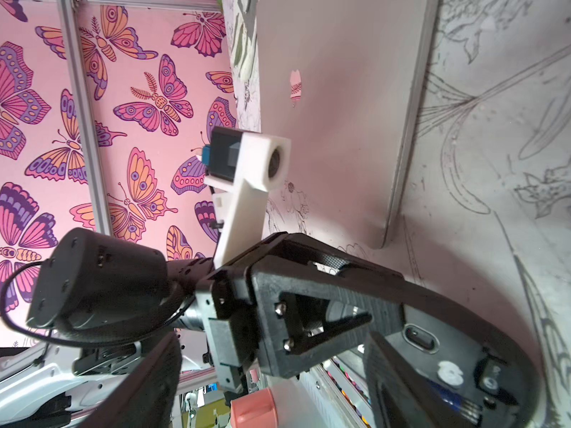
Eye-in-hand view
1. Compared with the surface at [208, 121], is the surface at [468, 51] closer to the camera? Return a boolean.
True
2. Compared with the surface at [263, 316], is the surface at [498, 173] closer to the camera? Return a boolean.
True
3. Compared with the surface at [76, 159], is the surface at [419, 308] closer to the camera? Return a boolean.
True
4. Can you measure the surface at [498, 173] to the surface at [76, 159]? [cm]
Close to 82.1 centimeters.
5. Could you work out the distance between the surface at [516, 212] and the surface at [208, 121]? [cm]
Best guess: 73.0 centimeters.
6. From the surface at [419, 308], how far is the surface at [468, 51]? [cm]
Close to 11.7 centimeters.
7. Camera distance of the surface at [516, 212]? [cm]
Its depth is about 11.3 centimeters.
